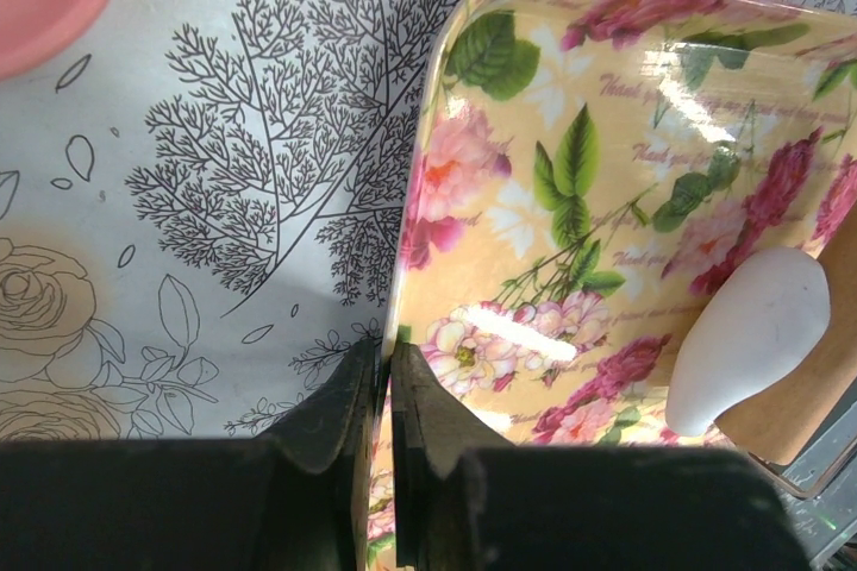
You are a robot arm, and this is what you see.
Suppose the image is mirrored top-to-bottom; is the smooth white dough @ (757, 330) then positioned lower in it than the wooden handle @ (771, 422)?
yes
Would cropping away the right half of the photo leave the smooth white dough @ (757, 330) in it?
no
